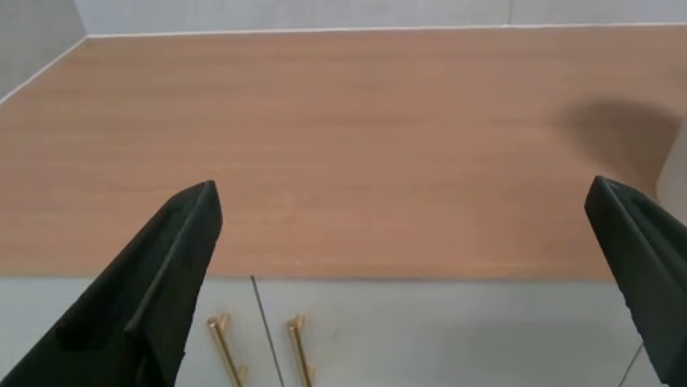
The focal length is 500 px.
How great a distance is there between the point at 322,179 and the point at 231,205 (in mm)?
97

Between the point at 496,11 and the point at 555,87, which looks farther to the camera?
the point at 496,11

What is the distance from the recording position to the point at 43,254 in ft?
1.52

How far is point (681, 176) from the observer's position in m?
0.42

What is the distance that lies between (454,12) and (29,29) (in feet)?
2.25

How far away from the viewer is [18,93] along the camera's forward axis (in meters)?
0.76

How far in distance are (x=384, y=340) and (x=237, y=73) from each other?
471 mm

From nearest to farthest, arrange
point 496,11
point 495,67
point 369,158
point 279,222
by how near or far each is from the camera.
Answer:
point 279,222 → point 369,158 → point 495,67 → point 496,11

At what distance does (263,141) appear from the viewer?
0.60 metres

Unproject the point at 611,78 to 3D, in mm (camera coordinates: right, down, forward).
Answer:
(386, -165, 696)

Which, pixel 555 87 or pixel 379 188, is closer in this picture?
pixel 379 188

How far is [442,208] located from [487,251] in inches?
2.74

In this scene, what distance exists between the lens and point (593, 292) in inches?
17.19

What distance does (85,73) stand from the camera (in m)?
0.81

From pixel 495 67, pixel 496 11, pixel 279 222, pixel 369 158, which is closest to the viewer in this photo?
pixel 279 222

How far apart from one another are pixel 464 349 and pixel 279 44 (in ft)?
1.97

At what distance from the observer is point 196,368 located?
0.57 metres

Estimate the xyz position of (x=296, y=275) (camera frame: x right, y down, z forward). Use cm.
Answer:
(-4.1, 7.2, 43.4)

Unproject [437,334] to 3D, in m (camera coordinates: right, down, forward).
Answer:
(0.097, 0.145, 0.497)

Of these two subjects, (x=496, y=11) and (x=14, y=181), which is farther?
(x=496, y=11)

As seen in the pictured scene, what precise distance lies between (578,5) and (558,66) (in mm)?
184

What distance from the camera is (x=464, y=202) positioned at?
18.92 inches

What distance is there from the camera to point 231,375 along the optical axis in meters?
0.53
